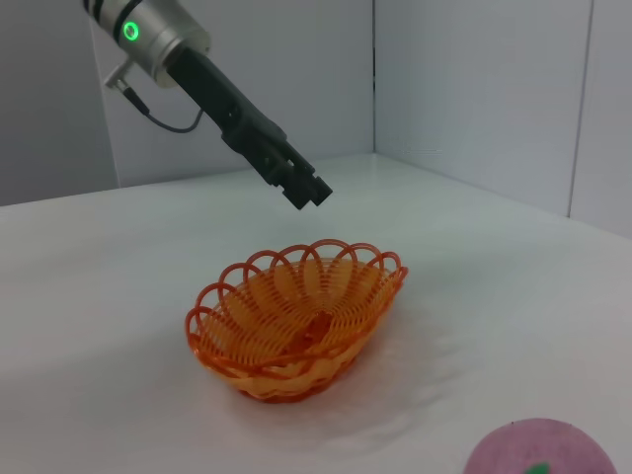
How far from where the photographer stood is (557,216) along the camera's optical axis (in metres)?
0.63

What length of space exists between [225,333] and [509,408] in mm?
169

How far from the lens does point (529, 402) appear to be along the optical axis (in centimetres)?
33.1

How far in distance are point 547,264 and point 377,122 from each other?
1.564ft

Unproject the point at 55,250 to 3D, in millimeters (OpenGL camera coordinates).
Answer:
(-261, -11, -591)

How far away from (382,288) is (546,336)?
0.372 ft

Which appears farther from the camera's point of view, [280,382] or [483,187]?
[483,187]

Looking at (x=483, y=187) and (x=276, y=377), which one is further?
(x=483, y=187)

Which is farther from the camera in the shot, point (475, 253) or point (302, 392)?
point (475, 253)

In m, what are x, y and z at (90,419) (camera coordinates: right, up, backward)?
(-0.128, -0.100, -0.333)

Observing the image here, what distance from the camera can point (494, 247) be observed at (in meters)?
0.55

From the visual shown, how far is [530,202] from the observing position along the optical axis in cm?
66.5

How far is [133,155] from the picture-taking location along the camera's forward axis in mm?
823

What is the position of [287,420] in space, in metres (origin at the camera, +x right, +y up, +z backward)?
(-0.019, -0.098, -0.325)

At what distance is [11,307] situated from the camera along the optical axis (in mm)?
473

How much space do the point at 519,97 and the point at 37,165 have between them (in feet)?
2.28

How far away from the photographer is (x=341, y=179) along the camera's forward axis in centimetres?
81.6

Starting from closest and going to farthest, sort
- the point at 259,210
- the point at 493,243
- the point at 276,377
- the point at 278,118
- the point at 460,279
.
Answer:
the point at 276,377 < the point at 460,279 < the point at 493,243 < the point at 259,210 < the point at 278,118

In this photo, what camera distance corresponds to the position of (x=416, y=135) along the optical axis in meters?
0.84

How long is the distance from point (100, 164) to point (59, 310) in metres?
0.53

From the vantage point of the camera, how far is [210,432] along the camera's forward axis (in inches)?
12.53

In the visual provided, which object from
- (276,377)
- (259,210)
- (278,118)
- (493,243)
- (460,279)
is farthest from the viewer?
(278,118)

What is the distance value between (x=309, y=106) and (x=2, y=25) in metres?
0.44
